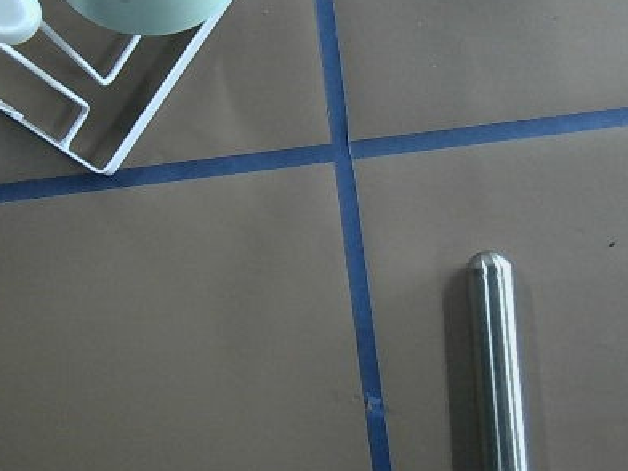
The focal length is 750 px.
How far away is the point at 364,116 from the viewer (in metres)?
0.39

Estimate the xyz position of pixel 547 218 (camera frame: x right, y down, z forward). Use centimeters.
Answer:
(12.3, -0.9, 39.0)

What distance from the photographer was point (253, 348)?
39.0 cm

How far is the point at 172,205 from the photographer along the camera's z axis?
39.2 cm

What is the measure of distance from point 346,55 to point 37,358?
0.738 feet

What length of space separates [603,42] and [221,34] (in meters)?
0.20

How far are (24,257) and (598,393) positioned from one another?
30.7 cm

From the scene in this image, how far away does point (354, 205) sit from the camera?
391mm

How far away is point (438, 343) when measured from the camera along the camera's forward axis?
39.0cm

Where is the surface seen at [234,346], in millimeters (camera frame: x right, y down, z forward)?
(-41, 58, 390)

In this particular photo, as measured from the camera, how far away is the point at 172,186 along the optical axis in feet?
1.28

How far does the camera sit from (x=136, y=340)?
391mm

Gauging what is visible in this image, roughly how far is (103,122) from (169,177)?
4.4cm

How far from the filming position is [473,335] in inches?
14.96

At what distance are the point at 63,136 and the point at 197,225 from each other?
0.08m

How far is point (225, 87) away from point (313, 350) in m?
0.14

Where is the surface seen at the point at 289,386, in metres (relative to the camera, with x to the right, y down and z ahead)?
(-0.013, 0.078, 0.390)

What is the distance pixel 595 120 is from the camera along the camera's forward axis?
15.39 inches
